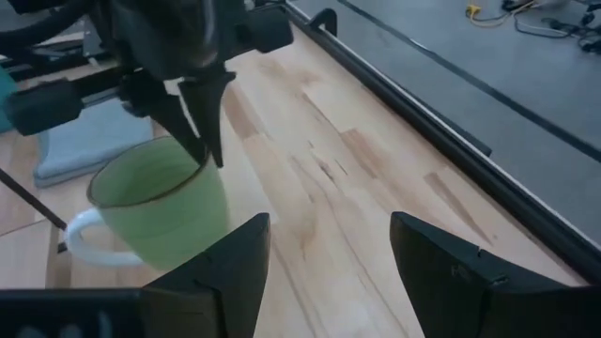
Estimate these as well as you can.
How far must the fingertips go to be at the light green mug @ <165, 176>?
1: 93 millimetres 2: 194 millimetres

2

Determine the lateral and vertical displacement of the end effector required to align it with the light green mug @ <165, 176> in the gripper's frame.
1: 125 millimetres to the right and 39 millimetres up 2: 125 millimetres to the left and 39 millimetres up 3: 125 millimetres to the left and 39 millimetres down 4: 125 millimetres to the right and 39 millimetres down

3

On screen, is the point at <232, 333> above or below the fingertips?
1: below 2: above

1

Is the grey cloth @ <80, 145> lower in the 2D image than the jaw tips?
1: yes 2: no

2

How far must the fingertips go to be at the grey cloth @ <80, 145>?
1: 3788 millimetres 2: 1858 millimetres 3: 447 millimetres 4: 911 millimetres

3

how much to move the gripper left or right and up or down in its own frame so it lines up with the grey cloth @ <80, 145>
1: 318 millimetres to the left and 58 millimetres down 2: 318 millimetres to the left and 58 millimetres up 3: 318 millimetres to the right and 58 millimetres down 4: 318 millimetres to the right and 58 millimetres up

1

